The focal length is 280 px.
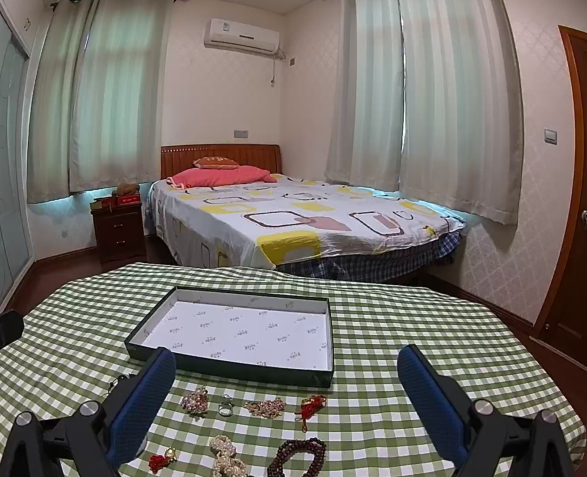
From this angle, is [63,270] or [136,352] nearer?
[136,352]

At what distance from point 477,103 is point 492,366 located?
159.0cm

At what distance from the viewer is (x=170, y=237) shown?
5.535ft

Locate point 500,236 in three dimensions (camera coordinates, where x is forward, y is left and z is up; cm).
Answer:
(134.7, -127.8, 5.9)

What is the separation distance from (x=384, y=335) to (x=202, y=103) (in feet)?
9.22

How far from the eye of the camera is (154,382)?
0.268ft

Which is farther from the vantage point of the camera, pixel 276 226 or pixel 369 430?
pixel 276 226

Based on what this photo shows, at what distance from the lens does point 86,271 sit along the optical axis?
1.77m

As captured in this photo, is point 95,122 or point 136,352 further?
point 95,122

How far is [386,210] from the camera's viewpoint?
56.55 inches

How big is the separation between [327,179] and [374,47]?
4.288 ft

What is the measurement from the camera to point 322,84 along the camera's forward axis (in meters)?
2.43

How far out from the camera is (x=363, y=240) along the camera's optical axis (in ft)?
3.31

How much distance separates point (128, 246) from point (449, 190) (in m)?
2.48

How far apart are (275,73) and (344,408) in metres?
3.39

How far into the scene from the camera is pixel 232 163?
2.44 meters

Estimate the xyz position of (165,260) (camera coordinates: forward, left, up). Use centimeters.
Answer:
(204.2, 103.4, -16.0)

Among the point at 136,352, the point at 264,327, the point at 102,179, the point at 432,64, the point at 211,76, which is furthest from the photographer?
the point at 211,76

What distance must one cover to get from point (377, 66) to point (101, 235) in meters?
2.60

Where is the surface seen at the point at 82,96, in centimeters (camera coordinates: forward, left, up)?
(162.8, 180.8, 133.9)

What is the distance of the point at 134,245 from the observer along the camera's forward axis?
6.829ft

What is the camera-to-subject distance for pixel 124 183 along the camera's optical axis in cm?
206.5

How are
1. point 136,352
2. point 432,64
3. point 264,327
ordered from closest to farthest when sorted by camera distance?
point 136,352
point 264,327
point 432,64
